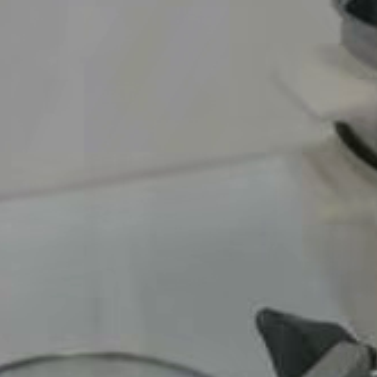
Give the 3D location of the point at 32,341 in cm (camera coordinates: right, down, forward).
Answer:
(-11.1, 10.8, 52.7)

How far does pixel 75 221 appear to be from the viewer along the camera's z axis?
67.1 cm

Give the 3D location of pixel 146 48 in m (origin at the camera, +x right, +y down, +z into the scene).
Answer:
(-0.039, -0.126, 0.674)

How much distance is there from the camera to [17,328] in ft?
1.78

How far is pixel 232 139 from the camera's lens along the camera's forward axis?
0.73 meters

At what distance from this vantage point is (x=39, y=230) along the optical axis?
66.0 centimetres

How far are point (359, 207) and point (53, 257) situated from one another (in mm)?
301

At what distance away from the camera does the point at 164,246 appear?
2.035 feet

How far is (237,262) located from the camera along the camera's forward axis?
592 mm

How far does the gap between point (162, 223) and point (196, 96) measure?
0.13 meters

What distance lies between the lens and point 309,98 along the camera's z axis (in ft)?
1.24

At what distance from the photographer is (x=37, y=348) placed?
0.52 m

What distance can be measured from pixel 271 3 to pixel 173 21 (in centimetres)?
8.8

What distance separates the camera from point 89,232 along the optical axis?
0.65m

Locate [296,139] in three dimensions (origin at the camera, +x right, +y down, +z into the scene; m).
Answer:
(0.101, -0.048, 0.741)
